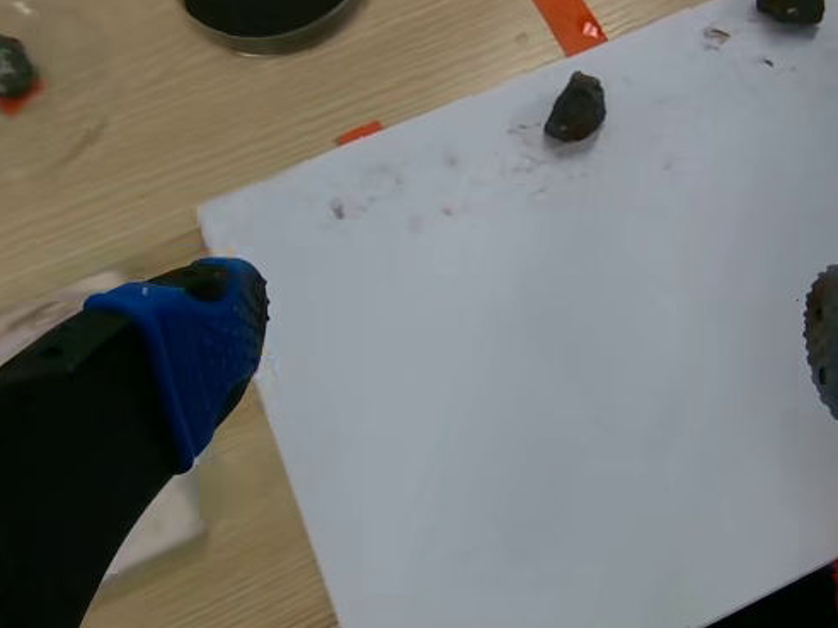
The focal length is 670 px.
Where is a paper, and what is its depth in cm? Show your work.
Position in the image: (608, 411)
Opposite edges: (545, 69), (757, 598)
Span in pixels = √((757 - 545)² + (598 - 69)²) = 570 px
True span ≈ 21.1 cm
Distance = focal length × true span / span in pixels = 670 × 21.1 / 570 = 24.8 cm
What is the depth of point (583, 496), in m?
0.226
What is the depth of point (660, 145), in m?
0.267
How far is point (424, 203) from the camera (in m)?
0.261
